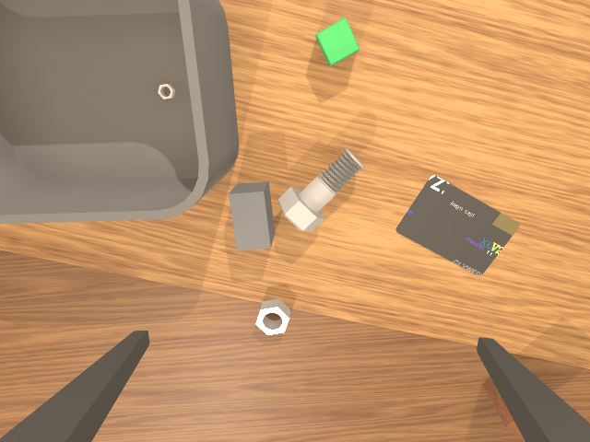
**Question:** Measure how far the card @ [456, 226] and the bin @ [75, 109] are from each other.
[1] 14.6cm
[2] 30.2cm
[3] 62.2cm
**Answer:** [2] 30.2cm

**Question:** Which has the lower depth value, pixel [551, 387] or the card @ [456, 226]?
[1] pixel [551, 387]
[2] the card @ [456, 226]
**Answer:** [2] the card @ [456, 226]

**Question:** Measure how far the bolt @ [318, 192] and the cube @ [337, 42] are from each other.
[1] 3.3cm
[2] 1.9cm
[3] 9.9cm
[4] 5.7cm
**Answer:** [3] 9.9cm

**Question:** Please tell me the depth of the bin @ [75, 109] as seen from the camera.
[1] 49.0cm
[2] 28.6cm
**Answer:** [2] 28.6cm

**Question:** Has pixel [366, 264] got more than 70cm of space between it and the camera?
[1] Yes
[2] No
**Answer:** [2] No

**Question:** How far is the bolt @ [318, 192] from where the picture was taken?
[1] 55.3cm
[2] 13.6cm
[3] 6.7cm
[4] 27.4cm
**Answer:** [4] 27.4cm

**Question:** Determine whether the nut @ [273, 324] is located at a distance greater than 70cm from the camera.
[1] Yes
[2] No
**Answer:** [2] No

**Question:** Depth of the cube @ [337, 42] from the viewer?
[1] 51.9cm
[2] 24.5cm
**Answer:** [2] 24.5cm

